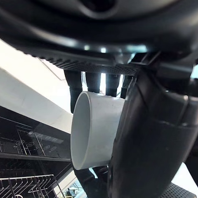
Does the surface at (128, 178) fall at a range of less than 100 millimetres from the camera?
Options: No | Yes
Yes
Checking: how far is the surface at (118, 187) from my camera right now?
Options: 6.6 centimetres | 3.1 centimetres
6.6 centimetres
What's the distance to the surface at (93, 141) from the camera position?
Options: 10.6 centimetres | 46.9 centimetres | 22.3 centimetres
10.6 centimetres
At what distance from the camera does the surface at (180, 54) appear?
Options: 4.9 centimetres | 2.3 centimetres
4.9 centimetres
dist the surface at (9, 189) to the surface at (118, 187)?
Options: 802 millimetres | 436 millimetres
436 millimetres
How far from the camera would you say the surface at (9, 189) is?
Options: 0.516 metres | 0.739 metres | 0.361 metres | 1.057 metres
0.361 metres
